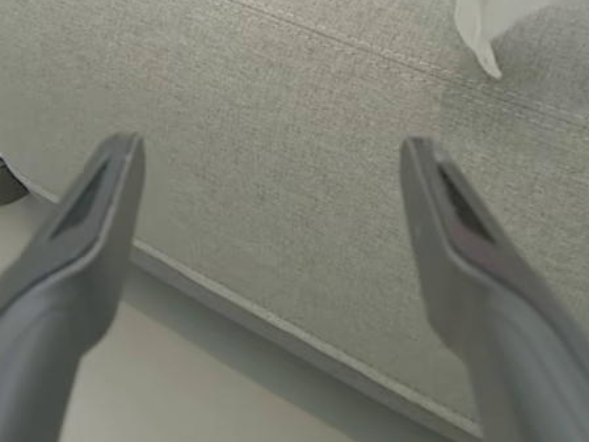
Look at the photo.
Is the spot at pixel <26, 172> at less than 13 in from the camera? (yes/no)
No
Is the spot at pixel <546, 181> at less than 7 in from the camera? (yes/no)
No
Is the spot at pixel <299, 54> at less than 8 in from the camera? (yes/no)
No
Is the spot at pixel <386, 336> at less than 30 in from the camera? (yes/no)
Yes
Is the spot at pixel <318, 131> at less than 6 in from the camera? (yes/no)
No
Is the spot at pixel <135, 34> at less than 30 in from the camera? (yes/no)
Yes
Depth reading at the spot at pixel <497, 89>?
Roughly 12.5 in
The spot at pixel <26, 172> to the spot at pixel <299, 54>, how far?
Roughly 11.3 in
